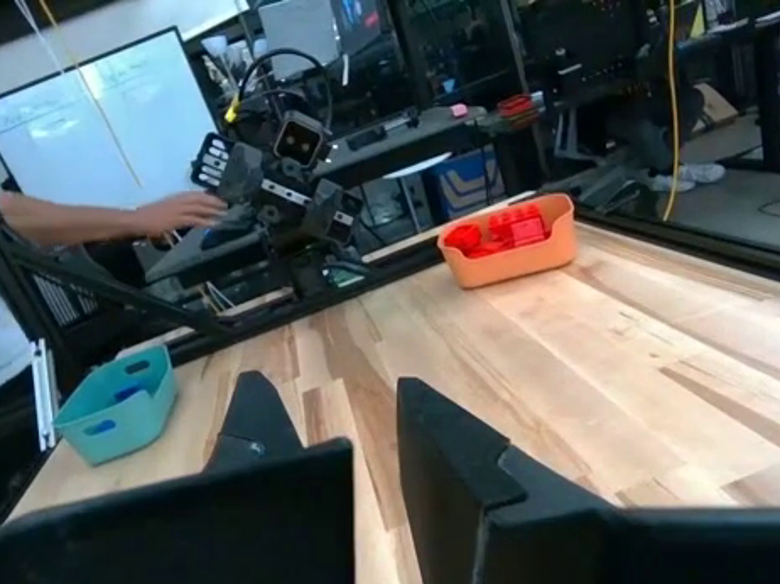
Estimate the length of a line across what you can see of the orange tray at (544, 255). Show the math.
Actual size ≈ 14.2 cm
Opposite edges: (444, 257), (572, 225)
Size in pixels = √((572 − 444)² + (257 − 225)²) = 132 px
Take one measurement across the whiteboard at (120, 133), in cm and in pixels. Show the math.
Actual size ≈ 115.5 cm
Opposite edges: (14, 175), (203, 101)
Size in pixels = √((203 − 14)² + (175 − 101)²) = 203 px
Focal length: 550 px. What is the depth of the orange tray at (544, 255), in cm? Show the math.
Depth = focal length × actual size ÷ size in pixels = 550 × 14.2 ÷ 132 = 59.2 cm
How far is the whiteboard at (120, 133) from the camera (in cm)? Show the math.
Depth = focal length × actual size ÷ size in pixels = 550 × 115.5 ÷ 203 = 312.9 cm
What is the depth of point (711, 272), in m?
0.491
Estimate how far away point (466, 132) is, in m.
1.096
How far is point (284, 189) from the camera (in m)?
0.594
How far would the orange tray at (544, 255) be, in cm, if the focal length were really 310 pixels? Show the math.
Depth = focal length × actual size ÷ size in pixels = 310 × 14.2 ÷ 132 = 33.3 cm
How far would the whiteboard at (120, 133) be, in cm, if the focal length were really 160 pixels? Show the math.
Depth = focal length × actual size ÷ size in pixels = 160 × 115.5 ÷ 203 = 91.0 cm
